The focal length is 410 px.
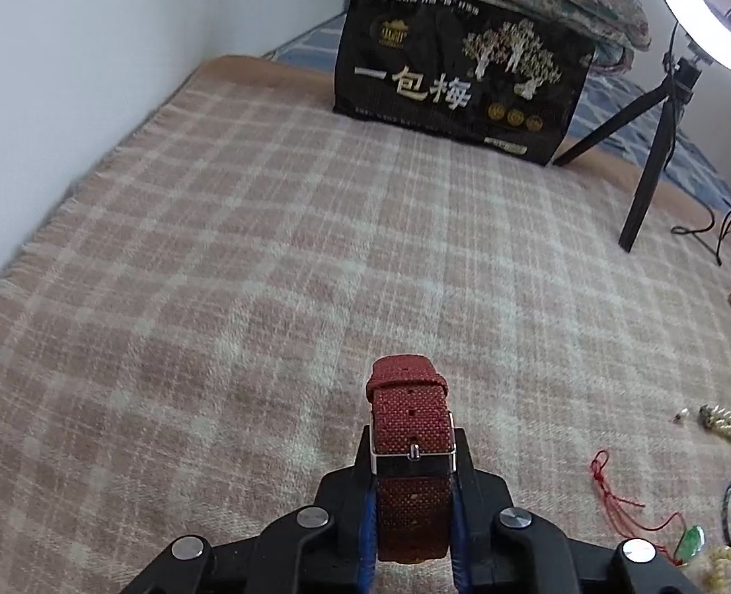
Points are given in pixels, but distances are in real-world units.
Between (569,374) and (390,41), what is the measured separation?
318 millimetres

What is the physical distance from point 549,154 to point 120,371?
411mm

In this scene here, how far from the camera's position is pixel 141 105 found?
32.7 centimetres

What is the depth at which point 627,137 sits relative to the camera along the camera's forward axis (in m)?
0.602

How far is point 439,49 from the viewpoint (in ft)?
1.060

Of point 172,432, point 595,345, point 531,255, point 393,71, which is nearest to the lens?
point 172,432

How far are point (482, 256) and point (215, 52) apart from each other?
1.385 feet

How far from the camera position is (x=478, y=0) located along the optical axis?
28.7 centimetres

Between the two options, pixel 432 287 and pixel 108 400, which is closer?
pixel 108 400

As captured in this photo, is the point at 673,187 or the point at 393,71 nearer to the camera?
the point at 393,71

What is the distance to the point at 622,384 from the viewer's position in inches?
8.54

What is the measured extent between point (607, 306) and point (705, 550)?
0.618ft

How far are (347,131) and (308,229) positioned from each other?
144 mm

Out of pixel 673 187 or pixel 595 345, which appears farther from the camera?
pixel 673 187

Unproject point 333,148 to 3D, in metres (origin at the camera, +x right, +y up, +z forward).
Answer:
(-0.029, 0.125, 0.328)

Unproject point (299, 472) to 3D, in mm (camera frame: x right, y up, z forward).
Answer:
(-30, -74, 162)

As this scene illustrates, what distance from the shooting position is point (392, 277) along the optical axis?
0.794 feet

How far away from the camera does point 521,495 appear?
165 mm

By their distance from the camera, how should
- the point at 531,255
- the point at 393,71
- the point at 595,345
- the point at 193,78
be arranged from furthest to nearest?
the point at 193,78, the point at 393,71, the point at 531,255, the point at 595,345

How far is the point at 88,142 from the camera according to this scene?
271 millimetres

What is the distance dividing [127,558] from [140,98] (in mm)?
381

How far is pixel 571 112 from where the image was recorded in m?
0.341

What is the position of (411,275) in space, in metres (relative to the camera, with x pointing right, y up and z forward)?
(0.028, 0.013, 0.246)
